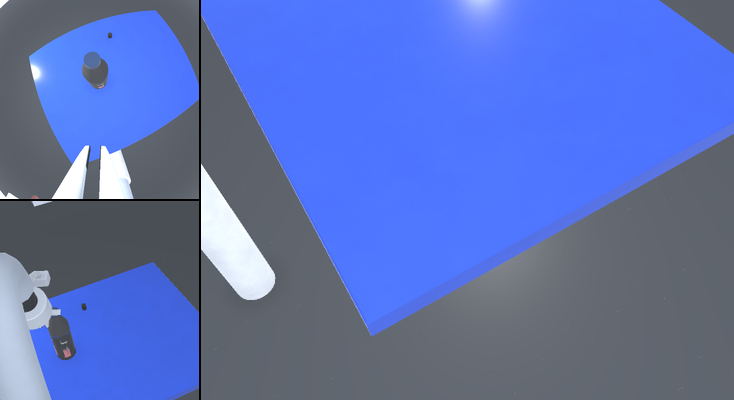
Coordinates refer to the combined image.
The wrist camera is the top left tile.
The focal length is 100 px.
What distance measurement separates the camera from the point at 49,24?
3.564ft

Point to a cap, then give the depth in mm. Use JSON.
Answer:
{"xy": [109, 35], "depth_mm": 346}

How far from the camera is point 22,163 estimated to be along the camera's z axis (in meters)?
1.09

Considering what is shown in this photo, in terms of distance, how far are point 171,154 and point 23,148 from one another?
2081 mm

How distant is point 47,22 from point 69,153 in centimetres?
167.2

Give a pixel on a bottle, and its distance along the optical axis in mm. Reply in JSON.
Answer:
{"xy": [96, 73], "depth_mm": 202}

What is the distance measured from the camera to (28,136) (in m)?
1.08

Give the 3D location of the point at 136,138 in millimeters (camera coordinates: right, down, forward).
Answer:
(142, 153, 357)

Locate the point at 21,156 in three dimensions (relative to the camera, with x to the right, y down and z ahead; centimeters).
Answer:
(-123.2, 87.2, 109.0)

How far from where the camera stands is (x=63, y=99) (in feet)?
1.22

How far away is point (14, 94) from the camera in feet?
3.61

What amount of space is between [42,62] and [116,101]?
360 mm

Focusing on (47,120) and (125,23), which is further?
(47,120)

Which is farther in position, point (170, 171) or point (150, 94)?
point (170, 171)

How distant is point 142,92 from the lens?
35.8 cm

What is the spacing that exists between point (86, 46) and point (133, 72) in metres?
0.21

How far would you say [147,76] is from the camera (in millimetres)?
357

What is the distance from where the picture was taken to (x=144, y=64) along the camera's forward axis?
358mm

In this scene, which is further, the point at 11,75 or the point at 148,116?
the point at 11,75
